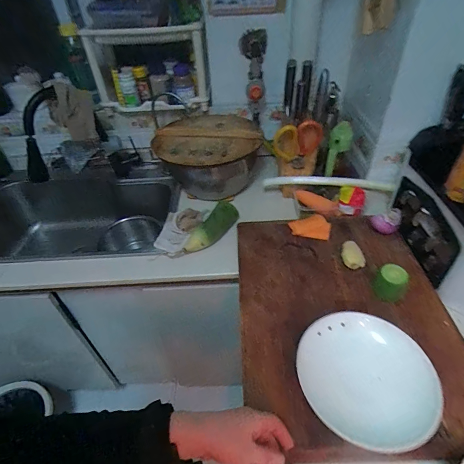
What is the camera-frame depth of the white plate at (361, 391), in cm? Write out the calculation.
Edge pixels: (298, 382), (440, 382)
Real size parallel to the image plane ≈ 21.5 cm
Size in pixels = 440 - 298 = 142 px
Focal length ≈ 310 px
Distance from the camera = focal length · real size / size in pixels = 310 · 21.5 / 142 = 46.9 cm
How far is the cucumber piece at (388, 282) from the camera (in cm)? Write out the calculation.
Edge pixels: (390, 263), (390, 302)
Real size parallel to the image plane ≈ 7.5 cm
Size in pixels = 302 - 263 = 39 px
Distance from the camera = focal length · real size / size in pixels = 310 · 7.5 / 39 = 59.6 cm
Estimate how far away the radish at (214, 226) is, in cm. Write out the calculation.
Edge pixels: (232, 204), (187, 253)
Real size parallel to the image plane ≈ 16.6 cm
Size in pixels = √((232 - 187)² + (253 - 204)²) = 67 px
Distance from the camera = focal length · real size / size in pixels = 310 · 16.6 / 67 = 76.8 cm
